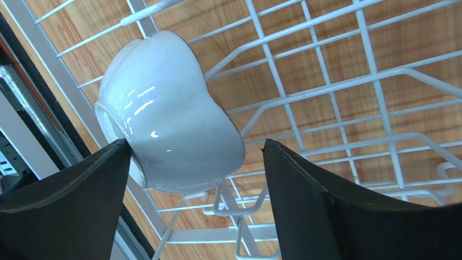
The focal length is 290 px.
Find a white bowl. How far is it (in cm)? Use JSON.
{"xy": [158, 111], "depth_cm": 12.8}
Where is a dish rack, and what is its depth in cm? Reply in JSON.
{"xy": [241, 232], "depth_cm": 19.4}
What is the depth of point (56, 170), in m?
0.338
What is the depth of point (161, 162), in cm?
13.5
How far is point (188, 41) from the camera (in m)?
0.223
